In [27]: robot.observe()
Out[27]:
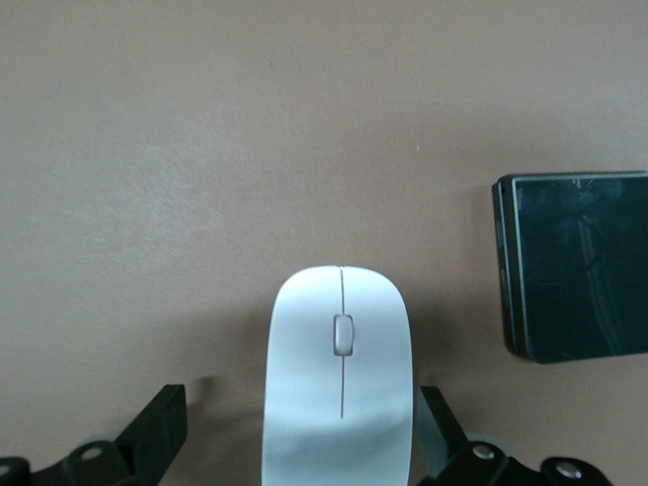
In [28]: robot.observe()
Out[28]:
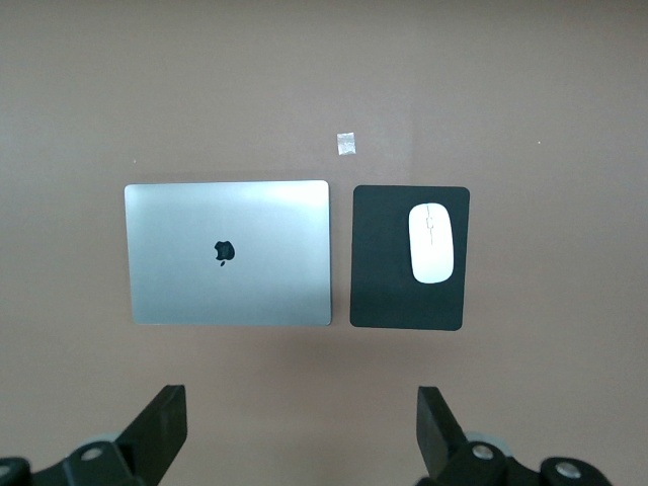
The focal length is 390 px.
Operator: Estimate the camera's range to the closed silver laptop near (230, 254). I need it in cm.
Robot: ~57.5 cm
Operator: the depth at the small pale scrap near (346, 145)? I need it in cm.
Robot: ~55.3 cm
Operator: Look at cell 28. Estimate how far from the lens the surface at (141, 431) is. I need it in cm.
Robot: ~11.7 cm
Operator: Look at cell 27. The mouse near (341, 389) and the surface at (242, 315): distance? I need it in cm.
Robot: ~5.2 cm
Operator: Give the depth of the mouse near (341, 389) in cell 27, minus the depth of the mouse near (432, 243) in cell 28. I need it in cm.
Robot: -39.2 cm
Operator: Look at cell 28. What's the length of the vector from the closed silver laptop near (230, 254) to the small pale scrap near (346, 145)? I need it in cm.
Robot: ~23.0 cm
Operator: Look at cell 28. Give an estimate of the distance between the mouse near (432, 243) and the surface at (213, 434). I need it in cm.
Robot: ~45.3 cm
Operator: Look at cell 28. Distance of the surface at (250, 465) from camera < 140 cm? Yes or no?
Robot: Yes
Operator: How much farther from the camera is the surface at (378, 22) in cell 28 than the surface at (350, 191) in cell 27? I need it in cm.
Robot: 35.9 cm
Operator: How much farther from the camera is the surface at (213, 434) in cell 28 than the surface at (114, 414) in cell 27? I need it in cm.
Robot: 46.1 cm
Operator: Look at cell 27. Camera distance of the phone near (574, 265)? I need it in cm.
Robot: ~16.6 cm
